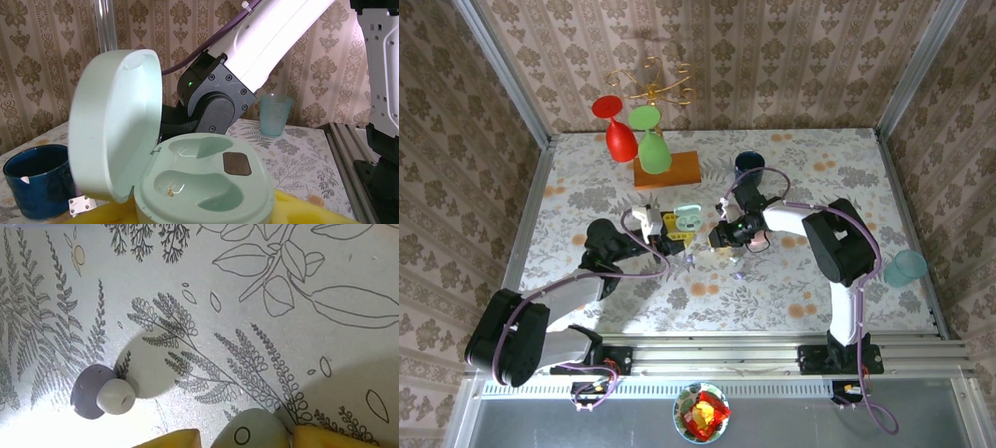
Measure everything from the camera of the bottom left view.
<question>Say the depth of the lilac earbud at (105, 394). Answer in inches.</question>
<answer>About 5.2 inches from the camera.</answer>
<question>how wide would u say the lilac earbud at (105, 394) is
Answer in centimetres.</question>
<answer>About 2.0 centimetres, judging by the image.</answer>
